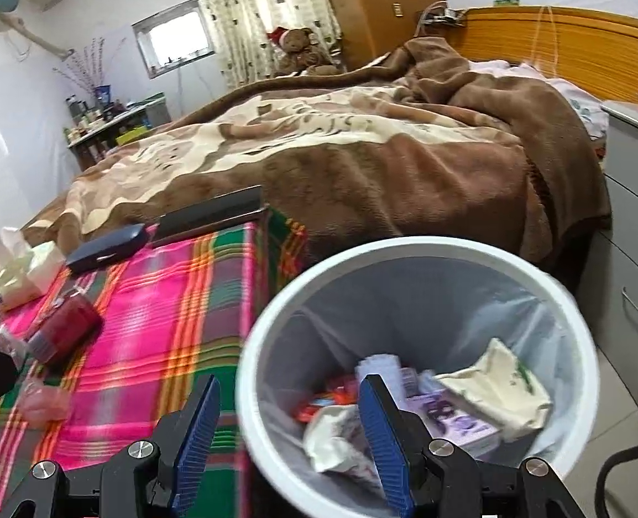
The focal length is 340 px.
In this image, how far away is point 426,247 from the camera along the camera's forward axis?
285mm

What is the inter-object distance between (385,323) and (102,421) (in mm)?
261

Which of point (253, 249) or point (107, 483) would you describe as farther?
point (253, 249)

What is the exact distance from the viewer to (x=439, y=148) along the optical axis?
24.33 inches

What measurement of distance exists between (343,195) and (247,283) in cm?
34.2

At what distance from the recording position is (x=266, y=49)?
7.185 ft

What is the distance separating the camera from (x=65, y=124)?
6.251ft

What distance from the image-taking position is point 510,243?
60.5 centimetres

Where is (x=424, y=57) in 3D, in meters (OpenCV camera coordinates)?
(0.477, -0.895, 1.261)

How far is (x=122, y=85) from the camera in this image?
7.063 ft

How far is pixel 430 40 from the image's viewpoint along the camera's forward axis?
4.178ft

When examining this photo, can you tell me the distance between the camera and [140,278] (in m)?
0.355

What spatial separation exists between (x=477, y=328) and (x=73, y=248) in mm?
737

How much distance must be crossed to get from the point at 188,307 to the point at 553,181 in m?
0.650

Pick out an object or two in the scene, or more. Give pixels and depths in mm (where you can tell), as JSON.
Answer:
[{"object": "white trash bin", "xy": [405, 259], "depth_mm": 292}, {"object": "clear pink wrapper", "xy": [43, 403]}]

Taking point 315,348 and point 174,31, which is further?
point 174,31

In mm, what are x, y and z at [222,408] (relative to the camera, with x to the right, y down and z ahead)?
(-61, 95, 197)

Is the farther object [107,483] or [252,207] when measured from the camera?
[252,207]
